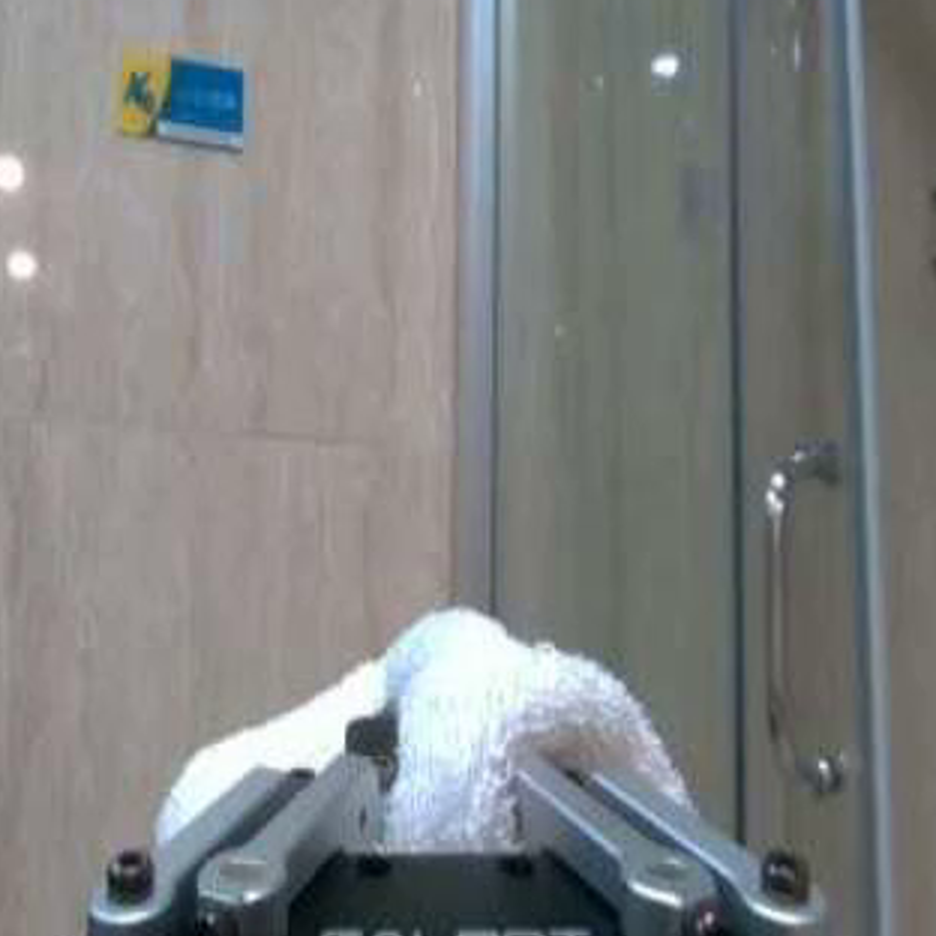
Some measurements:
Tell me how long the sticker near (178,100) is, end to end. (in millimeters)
around 114 millimeters

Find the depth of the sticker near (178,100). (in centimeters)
92.3 centimeters or so.

